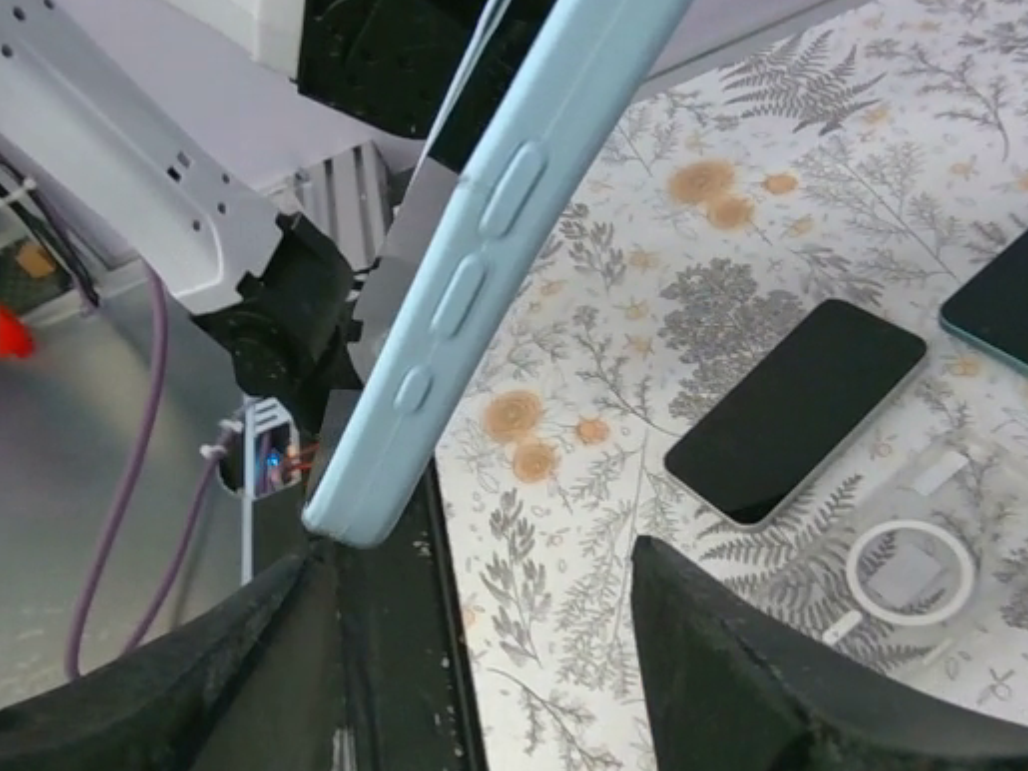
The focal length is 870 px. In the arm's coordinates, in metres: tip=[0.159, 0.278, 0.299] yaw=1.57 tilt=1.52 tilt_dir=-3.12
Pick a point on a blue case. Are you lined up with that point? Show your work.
Blue case: at (623, 2)
Where the gripper would land if lowered straight down: (482, 553)
Offset right in the picture ≈ 0.045 m
Offset up in the picture ≈ 0.010 m
Picture right, in the arm's axes = (cos(yaw), sin(yaw)) = (cos(1.57), sin(1.57)) = (0.001, 1.000)
Picture up, in the arm's axes = (-sin(yaw), cos(yaw)) = (-1.000, 0.001)
Move = offset right · picture right + offset up · picture up = 0.045 · (0.001, 1.000) + 0.010 · (-1.000, 0.001) = (-0.010, 0.045) m
Target = tip + move = (0.159, 0.278) + (-0.010, 0.045) = (0.149, 0.323) m
Length of the move = √((-0.010)² + 0.045²) = 0.046 m
Lined up (within 0.02 m)? 0.046 ≥ 0.02, so no
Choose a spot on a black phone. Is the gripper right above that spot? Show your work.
Black phone: at (799, 406)
Where the gripper would land if lowered straight down: (482, 553)
Offset right in the picture ≈ 0.073 m
Offset up in the picture ≈ 0.223 m
Picture right, in the arm's axes = (cos(yaw), sin(yaw)) = (cos(1.57), sin(1.57)) = (0.001, 1.000)
Picture up, in the arm's axes = (-sin(yaw), cos(yaw)) = (-1.000, 0.001)
Move = offset right · picture right + offset up · picture up = 0.073 · (0.001, 1.000) + 0.223 · (-1.000, 0.001) = (-0.223, 0.073) m
Target = tip + move = (0.159, 0.278) + (-0.223, 0.073) = (-0.064, 0.351) m
Length of the move = √((-0.223)² + 0.073²) = 0.235 m
Lined up (within 0.02 m)? 0.235 ≥ 0.02, so no
